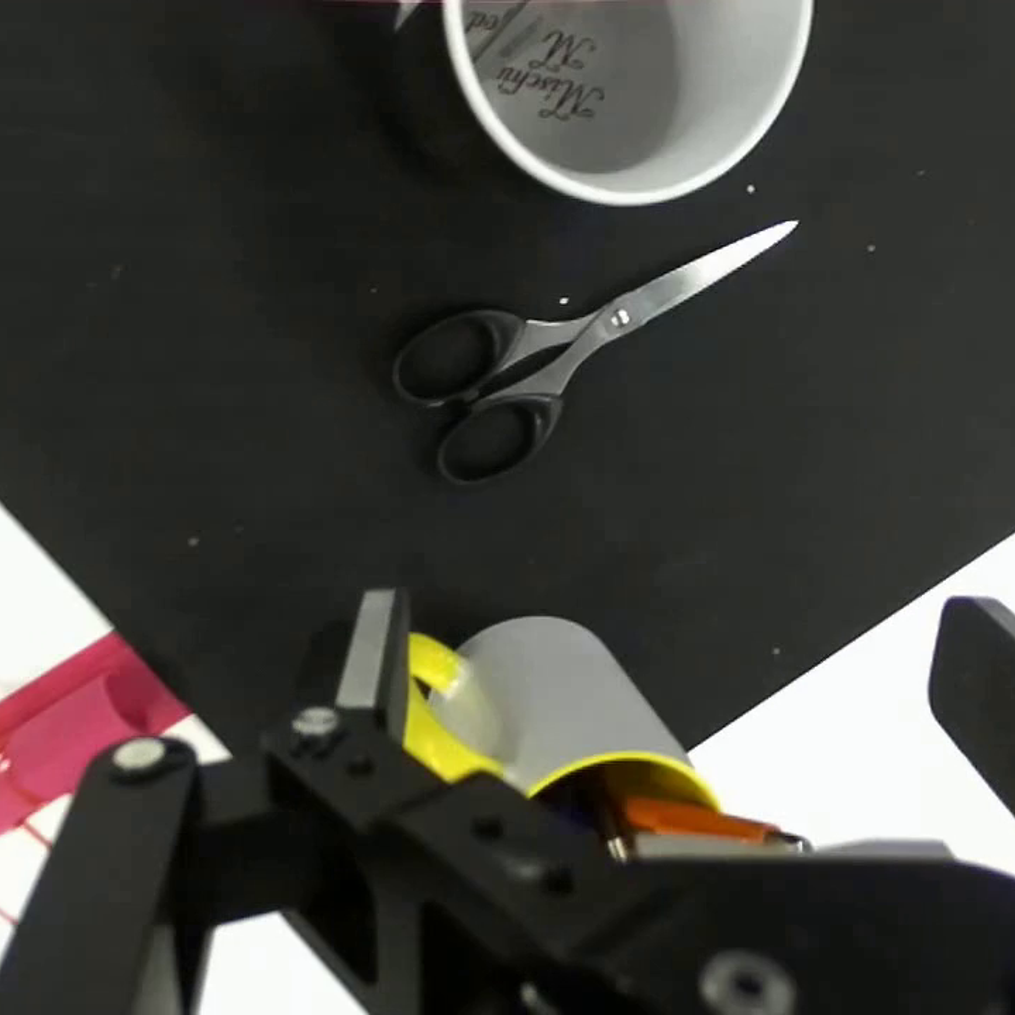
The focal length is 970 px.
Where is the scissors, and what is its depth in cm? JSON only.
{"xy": [451, 368], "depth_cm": 33.9}
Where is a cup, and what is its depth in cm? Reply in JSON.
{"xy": [626, 93], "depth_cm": 31.2}
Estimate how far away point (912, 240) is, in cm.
36.3
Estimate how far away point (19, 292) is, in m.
0.30
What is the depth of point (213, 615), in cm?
34.8
